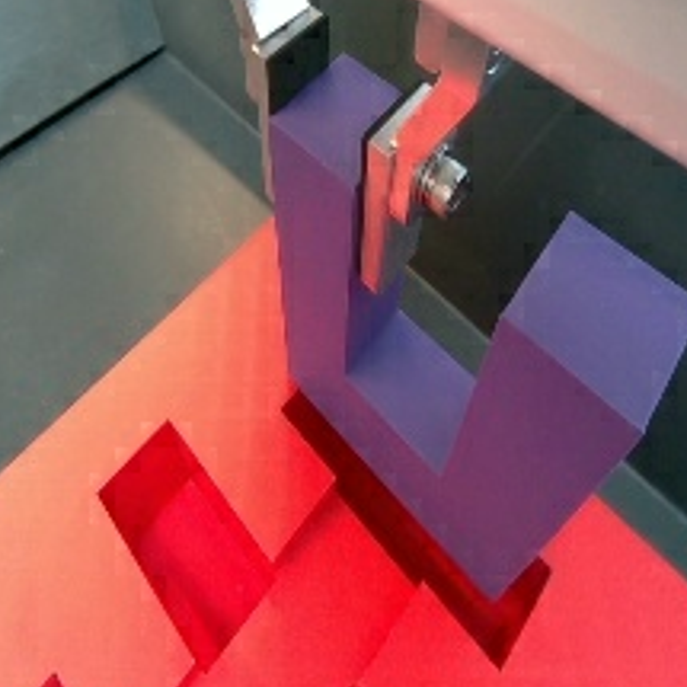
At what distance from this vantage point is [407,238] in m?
0.139

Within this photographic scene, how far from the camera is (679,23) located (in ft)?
0.191

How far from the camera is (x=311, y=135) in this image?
129 millimetres

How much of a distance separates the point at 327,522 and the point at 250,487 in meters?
0.031

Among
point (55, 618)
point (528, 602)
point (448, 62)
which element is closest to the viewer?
point (448, 62)

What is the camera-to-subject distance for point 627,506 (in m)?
0.251

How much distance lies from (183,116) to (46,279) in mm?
137

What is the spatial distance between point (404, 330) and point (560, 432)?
82 millimetres

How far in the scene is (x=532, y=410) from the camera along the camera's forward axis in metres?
0.115

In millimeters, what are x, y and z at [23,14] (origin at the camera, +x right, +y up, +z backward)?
(-234, 181, -341)

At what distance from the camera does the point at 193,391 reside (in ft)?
0.674

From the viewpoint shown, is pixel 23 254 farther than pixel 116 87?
No

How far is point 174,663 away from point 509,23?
165 mm

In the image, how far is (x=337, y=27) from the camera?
28.6cm

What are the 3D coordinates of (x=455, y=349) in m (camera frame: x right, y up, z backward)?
(0.062, -0.002, -0.285)

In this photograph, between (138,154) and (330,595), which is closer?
(330,595)

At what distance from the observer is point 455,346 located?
11.26 inches

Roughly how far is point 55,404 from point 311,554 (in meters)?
0.162

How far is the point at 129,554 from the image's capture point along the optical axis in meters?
0.176

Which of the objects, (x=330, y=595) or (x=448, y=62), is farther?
(x=330, y=595)

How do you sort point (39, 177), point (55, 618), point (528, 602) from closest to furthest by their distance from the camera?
point (55, 618) < point (528, 602) < point (39, 177)

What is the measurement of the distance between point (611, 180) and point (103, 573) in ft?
0.787

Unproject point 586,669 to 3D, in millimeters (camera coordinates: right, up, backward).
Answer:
(79, -79, -169)
